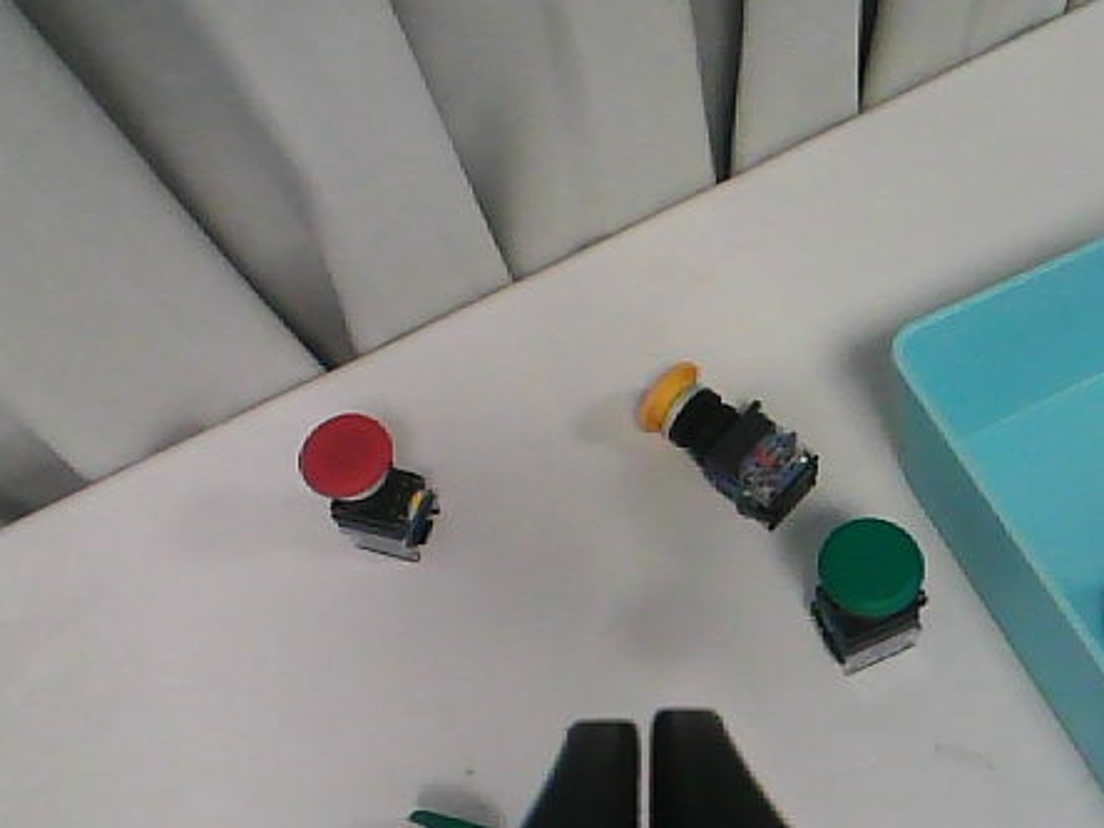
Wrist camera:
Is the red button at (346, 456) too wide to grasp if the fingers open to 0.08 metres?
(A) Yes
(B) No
B
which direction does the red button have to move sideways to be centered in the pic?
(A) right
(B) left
A
